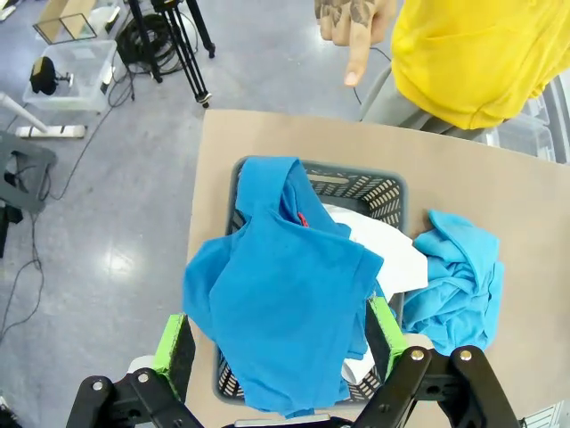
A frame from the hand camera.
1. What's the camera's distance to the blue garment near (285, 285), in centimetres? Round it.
It's about 26 cm away.
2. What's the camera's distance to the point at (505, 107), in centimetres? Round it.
It's about 60 cm away.
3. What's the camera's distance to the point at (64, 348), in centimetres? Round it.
It's about 123 cm away.
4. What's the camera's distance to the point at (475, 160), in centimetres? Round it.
It's about 54 cm away.
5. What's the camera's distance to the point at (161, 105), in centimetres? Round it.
It's about 144 cm away.
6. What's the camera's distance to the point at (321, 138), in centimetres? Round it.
It's about 53 cm away.
